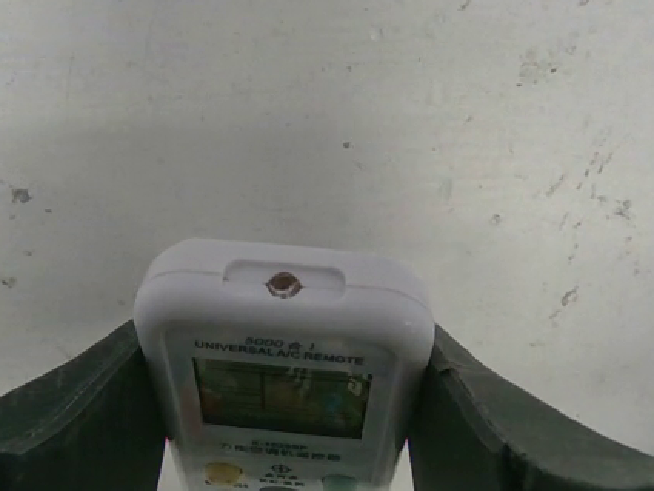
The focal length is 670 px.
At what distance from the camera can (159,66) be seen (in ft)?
0.504

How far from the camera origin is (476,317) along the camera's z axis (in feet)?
0.709

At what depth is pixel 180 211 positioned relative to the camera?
0.556ft

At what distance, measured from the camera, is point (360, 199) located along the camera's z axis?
0.606 ft

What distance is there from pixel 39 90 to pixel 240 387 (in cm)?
8.3

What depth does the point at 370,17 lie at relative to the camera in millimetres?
165

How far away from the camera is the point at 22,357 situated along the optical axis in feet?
0.560

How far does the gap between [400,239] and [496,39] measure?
61 millimetres

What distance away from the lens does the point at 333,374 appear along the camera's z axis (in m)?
0.112

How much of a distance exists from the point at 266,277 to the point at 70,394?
0.034 m

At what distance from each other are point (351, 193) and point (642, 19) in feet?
0.322

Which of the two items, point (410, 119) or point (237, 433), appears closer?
point (237, 433)

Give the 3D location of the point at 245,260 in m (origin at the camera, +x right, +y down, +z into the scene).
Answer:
(-0.013, 0.003, 0.108)

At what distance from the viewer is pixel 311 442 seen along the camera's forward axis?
0.129 meters

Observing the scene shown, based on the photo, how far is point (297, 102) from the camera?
0.552 feet

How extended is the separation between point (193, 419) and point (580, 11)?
0.486ft

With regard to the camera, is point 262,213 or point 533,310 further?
point 533,310

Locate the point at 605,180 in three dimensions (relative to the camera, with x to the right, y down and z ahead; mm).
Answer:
(88, -20, 211)

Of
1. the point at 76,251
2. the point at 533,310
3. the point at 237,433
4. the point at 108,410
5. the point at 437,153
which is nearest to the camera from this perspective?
the point at 108,410

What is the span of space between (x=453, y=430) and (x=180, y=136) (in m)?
0.100

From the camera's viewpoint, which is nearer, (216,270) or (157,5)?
(216,270)

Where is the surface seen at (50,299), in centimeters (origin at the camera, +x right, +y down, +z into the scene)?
(-7.0, 1.4, 16.7)

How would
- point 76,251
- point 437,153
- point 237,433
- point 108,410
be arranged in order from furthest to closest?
1. point 437,153
2. point 76,251
3. point 237,433
4. point 108,410
